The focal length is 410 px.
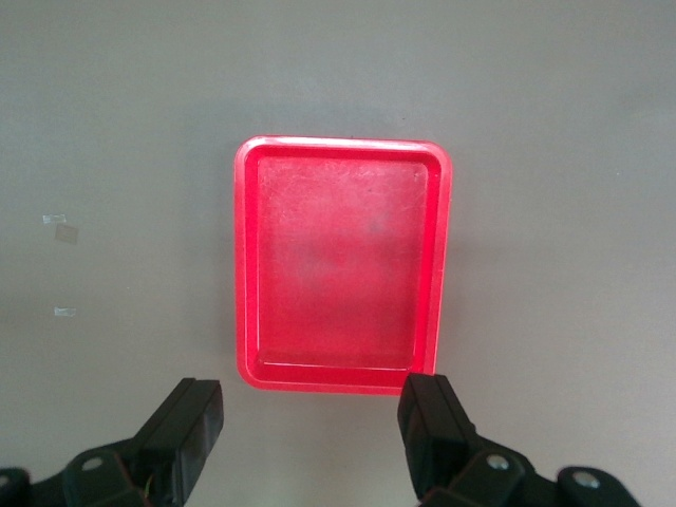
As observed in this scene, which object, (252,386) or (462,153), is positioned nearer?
(462,153)

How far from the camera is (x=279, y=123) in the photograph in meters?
0.516

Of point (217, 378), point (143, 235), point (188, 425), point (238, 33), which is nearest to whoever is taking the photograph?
point (188, 425)

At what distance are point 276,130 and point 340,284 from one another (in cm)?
21.7

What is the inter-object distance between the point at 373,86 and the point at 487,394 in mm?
448

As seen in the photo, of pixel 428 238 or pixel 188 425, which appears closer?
pixel 188 425

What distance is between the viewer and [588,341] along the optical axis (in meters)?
0.561

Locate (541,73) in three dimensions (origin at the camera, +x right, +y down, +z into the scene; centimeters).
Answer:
(24.5, -22.2, 49.5)

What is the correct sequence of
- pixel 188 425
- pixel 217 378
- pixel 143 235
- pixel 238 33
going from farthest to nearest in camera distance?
pixel 217 378
pixel 143 235
pixel 238 33
pixel 188 425

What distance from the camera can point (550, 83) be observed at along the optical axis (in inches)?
19.57

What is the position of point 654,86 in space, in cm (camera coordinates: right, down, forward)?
(38.2, -20.6, 49.4)

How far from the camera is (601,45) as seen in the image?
48.7 centimetres

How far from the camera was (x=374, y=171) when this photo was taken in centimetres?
52.2

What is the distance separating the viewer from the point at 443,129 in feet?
1.678

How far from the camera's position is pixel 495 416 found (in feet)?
1.926

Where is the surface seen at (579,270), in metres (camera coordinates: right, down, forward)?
(0.318, 0.021, 0.541)

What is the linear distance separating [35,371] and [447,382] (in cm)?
65.8

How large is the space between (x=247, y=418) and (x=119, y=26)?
548 millimetres

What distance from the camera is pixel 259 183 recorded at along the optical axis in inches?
20.81

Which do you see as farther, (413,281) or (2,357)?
(2,357)

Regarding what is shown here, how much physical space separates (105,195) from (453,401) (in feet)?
1.773

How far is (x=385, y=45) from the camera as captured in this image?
0.494 meters

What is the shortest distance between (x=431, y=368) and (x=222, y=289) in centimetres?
30.3
